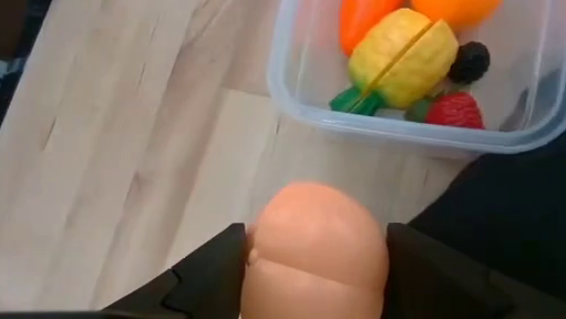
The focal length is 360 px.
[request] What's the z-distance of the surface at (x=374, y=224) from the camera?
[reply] approximately 9.9 centimetres
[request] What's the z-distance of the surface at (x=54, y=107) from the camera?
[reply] approximately 30.5 centimetres
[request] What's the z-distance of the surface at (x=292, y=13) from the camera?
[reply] approximately 18.0 centimetres
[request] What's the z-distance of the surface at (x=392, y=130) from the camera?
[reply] approximately 14.7 centimetres
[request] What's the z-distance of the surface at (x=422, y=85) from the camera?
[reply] approximately 20.0 centimetres
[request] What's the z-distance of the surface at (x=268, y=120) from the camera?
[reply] approximately 25.3 centimetres
